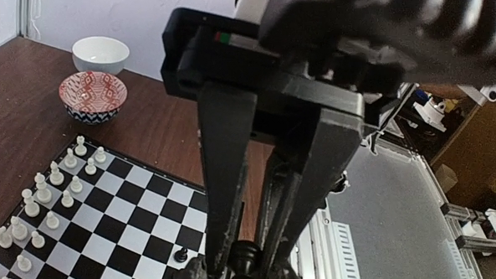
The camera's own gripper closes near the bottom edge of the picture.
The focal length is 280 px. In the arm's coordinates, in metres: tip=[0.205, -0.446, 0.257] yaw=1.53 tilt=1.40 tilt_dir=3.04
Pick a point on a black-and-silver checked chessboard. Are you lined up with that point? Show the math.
Black-and-silver checked chessboard: pixel (106, 264)
Where the gripper would land, going straight down: (235, 273)
Offset right in the image ≈ -0.083 m
Offset up in the image ≈ 0.082 m
Image right, in the arm's axes = (cos(yaw), sin(yaw)) = (cos(1.53), sin(1.53)) = (0.041, 0.999)
Image up, in the arm's axes = (-sin(yaw), cos(yaw)) = (-0.999, 0.041)
Move = offset right · image right + offset up · image up = -0.083 · (0.041, 0.999) + 0.082 · (-0.999, 0.041) = (-0.085, -0.080) m
Target = tip + move = (0.205, -0.446) + (-0.085, -0.080) = (0.120, -0.526) m
Distance to move = √((-0.085)² + (-0.080)²) = 0.117 m
Lined up (within 0.02 m)? 0.117 ≥ 0.02, so no
